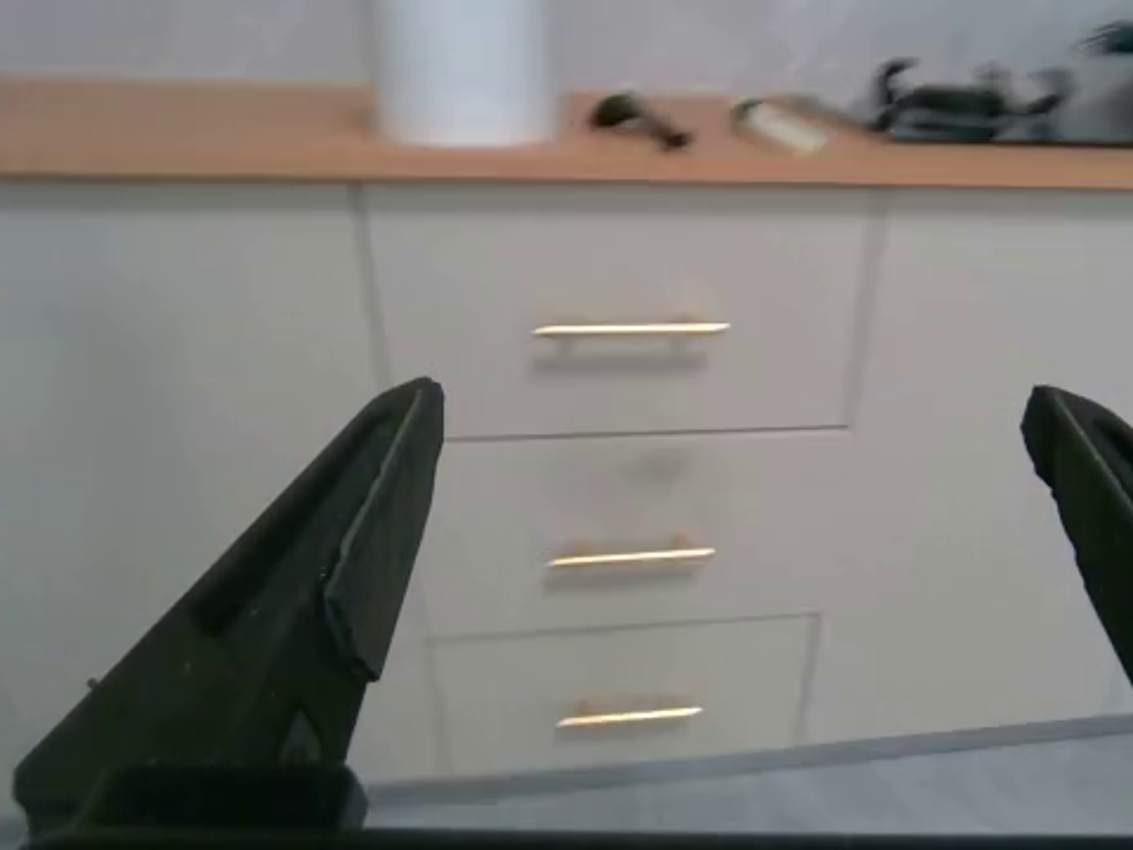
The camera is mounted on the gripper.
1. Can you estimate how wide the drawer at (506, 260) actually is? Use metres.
0.199 metres
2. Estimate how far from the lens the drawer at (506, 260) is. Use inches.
22.2 inches
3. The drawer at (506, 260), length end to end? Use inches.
14.5 inches
